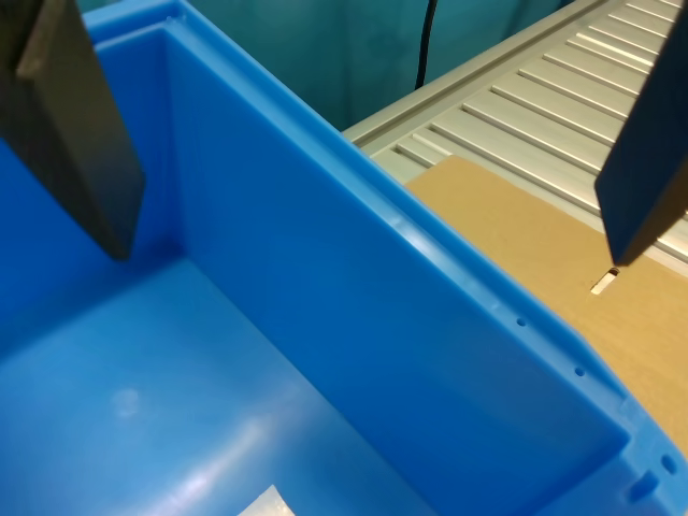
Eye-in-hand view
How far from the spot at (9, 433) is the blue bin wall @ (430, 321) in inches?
roughly 6.9 inches
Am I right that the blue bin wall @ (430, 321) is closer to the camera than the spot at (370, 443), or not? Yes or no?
yes
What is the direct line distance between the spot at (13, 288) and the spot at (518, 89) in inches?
roughly 16.0 inches
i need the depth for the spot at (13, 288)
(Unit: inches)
roughly 10.9 inches
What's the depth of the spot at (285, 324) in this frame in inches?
roughly 11.4 inches
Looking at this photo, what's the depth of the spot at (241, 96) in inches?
roughly 9.0 inches
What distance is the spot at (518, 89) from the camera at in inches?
roughly 21.1 inches
